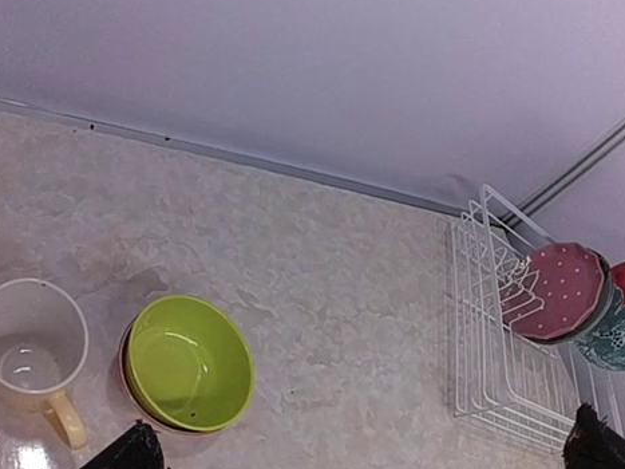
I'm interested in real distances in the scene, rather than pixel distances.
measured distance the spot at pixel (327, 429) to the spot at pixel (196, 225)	10.5 in
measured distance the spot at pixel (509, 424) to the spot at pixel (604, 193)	21.7 in
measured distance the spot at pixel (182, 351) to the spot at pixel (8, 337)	6.0 in
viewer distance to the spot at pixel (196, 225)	21.0 in
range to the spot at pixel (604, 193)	34.3 in
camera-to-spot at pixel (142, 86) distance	20.7 in
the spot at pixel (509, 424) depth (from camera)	24.8 in
